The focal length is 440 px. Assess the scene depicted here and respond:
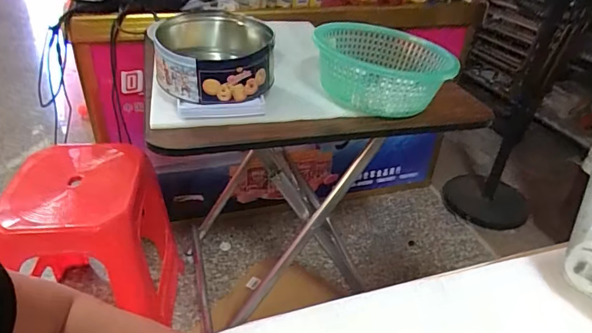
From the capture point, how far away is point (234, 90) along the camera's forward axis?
0.658 metres

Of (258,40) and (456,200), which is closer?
(258,40)

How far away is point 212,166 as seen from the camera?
4.546ft

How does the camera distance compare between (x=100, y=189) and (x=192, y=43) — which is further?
(x=100, y=189)

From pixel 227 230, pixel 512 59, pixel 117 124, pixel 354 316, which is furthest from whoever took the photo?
pixel 512 59

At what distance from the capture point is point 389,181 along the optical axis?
1.700 metres

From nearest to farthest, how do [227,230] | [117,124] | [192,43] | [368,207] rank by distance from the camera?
[192,43], [117,124], [227,230], [368,207]

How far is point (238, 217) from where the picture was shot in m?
1.544

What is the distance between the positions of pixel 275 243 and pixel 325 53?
0.902 m

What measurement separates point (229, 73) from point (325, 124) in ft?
0.582

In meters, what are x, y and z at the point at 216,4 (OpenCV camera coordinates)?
(-0.224, -0.456, 1.230)

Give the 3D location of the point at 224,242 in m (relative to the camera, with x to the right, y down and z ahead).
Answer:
(-0.236, 0.253, 1.444)

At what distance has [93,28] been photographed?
1.081 meters

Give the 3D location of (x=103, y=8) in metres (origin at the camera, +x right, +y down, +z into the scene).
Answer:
(-0.489, -0.402, 1.111)

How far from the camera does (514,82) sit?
216.0cm

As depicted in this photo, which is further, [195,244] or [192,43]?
[195,244]

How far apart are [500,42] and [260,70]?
1.824 m

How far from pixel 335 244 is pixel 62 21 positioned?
3.320ft

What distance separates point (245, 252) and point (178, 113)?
2.833 ft

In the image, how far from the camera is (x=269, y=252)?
146.6 centimetres

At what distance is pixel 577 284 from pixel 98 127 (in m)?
1.297

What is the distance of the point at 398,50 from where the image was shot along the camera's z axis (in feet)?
2.800

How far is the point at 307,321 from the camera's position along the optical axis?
33.9 cm
